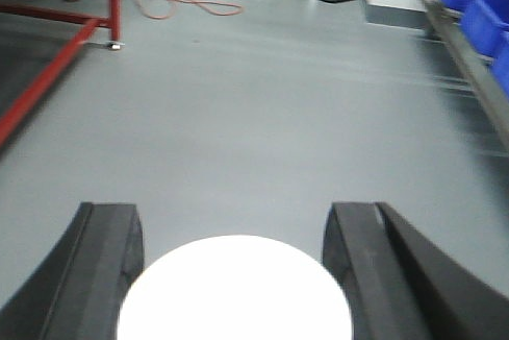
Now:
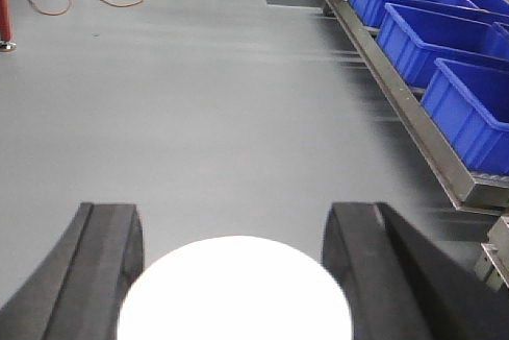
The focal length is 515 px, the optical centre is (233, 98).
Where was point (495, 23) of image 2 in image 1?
out of view
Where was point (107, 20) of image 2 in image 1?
[207, 27]
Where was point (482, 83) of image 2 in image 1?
out of view
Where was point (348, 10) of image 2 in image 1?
[458, 36]
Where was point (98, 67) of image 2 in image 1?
[196, 72]
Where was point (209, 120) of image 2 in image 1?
[302, 135]
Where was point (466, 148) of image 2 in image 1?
out of view
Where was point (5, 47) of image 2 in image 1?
[113, 46]
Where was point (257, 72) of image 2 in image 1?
[353, 91]
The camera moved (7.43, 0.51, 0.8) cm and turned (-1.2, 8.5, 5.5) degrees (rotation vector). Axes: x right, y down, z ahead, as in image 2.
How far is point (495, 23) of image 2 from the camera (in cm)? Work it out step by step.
In image 1: out of view, so can't triangulate
Depth ≈ 204.1 cm
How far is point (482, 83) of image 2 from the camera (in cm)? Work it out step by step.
In image 1: out of view, so can't triangulate
Depth ≈ 166.7 cm
